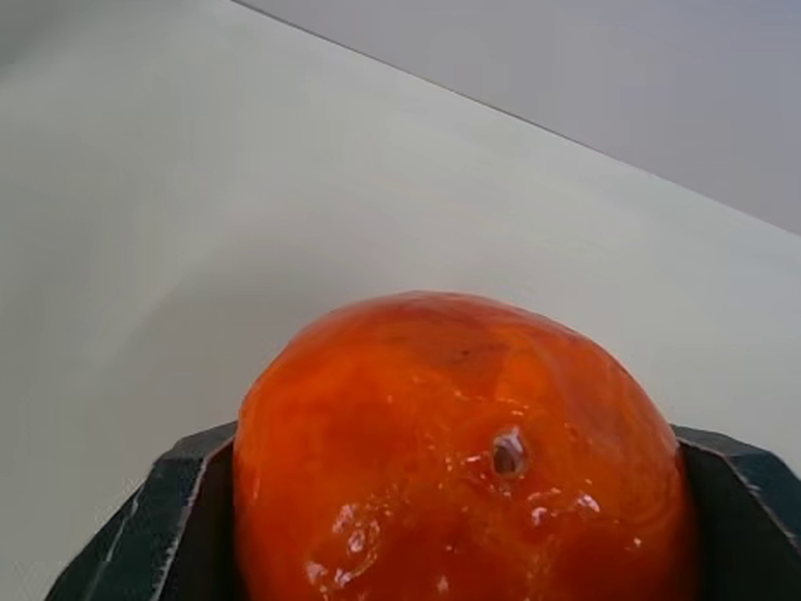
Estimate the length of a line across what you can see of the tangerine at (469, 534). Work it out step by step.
Physical size ≈ 5.0 cm
Endpoints: (237, 534), (691, 534)
Size in the image = 691 - 237 = 454 px
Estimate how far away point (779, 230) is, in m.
0.19
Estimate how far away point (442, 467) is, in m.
0.07
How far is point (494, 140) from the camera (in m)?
0.18
